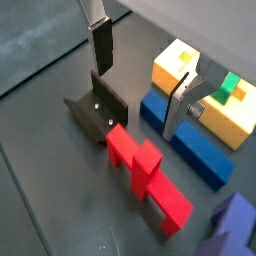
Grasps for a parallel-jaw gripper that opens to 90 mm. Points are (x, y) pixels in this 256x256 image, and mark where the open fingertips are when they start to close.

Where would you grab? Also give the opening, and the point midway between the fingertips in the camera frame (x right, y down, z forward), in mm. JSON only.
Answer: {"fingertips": [[144, 136], [152, 205]], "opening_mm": 85, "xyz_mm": [36, 46, 242]}

